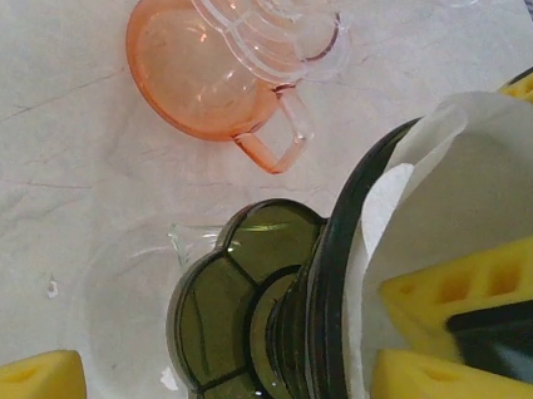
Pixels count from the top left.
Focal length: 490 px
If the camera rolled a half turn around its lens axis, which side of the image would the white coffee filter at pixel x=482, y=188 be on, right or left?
Left.
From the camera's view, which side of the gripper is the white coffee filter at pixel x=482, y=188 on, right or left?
Right.
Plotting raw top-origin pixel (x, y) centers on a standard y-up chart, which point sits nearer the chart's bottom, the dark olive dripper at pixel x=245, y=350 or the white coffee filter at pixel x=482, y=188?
The white coffee filter.
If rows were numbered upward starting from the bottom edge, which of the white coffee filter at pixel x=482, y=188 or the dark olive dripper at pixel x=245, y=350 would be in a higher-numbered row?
The white coffee filter.
